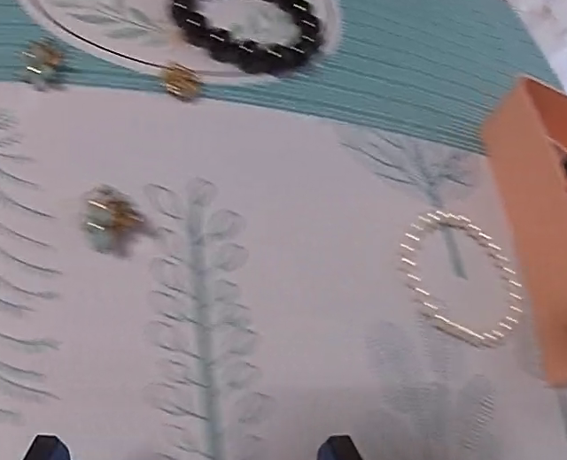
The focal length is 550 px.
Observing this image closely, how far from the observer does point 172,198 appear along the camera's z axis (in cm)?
21.7

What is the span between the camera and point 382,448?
196mm

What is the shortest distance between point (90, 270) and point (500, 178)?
0.778 feet

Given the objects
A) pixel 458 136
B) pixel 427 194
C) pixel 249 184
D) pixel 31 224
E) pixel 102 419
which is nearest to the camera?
pixel 102 419

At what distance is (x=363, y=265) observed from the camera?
236 millimetres

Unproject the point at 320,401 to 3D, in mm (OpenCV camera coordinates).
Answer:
(15, 63, 196)

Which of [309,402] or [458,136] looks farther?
[458,136]

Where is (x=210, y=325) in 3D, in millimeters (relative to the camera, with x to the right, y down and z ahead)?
(-26, 35, 195)

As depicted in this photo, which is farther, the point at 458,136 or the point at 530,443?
the point at 458,136

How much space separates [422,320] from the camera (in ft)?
0.768

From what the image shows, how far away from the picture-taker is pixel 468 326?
24.3 cm

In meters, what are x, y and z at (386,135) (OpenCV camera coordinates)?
(0.056, -0.051, 0.289)

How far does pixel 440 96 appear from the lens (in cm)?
33.2

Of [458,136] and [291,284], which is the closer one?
[291,284]

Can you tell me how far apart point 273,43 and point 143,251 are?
0.155 m

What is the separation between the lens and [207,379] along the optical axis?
18.4 centimetres

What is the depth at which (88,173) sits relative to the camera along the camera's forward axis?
0.208 meters

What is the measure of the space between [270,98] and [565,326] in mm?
186

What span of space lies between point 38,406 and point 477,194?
24.9 cm

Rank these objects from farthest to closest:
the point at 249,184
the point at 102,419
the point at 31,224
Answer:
the point at 249,184 → the point at 31,224 → the point at 102,419

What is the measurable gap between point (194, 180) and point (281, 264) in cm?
5.0

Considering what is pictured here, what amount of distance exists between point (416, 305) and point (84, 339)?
142 mm

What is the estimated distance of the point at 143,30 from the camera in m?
0.264
